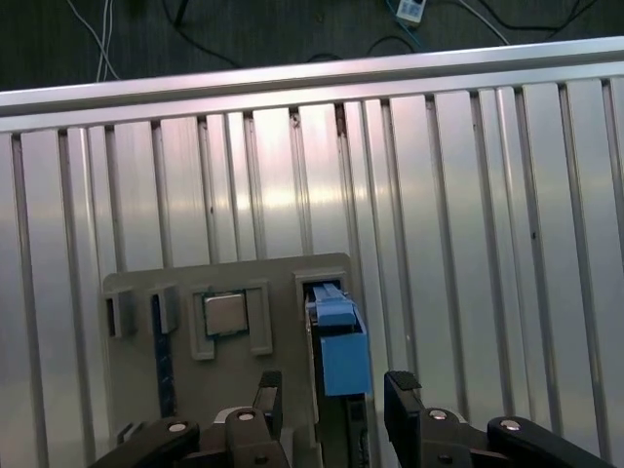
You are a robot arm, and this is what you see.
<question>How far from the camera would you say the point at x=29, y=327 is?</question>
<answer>0.326 metres.</answer>
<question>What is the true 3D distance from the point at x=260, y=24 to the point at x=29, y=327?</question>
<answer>1.122 metres.</answer>
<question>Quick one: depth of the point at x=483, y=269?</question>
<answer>0.336 metres.</answer>
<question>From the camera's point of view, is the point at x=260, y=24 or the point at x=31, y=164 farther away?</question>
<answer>The point at x=260, y=24.</answer>
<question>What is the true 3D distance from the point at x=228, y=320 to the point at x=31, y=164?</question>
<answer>0.218 metres.</answer>
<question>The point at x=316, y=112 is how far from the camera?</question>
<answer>0.337 metres.</answer>
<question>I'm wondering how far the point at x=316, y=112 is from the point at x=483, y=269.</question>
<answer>0.199 metres.</answer>
